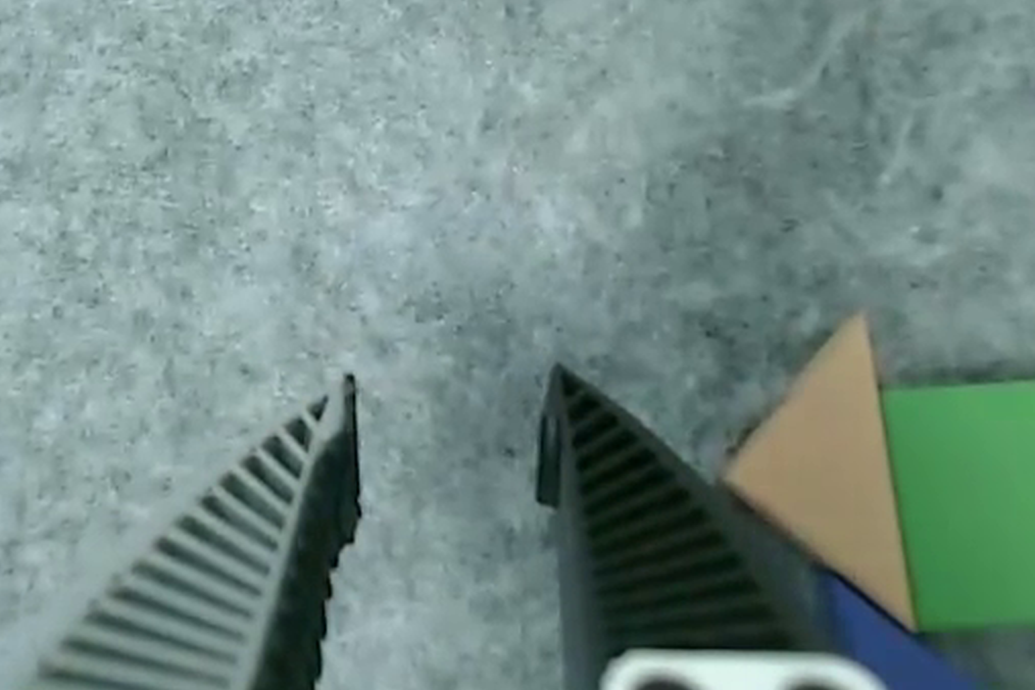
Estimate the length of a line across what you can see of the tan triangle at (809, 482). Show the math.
True size ≈ 2.2 cm
Edges: (740, 494), (889, 470)
Size in pixels = √((889 - 740)² + (494 - 470)²) = 151 px
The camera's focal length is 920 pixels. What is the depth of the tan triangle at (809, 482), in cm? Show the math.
Distance from the camera = focal length × true size / size in pixels = 920 × 2.2 / 151 = 13.4 cm
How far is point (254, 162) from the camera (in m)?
0.173
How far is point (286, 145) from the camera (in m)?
0.173
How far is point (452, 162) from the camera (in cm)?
16.8
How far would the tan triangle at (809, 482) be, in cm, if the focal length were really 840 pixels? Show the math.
Distance from the camera = focal length × true size / size in pixels = 840 × 2.2 / 151 = 12.2 cm
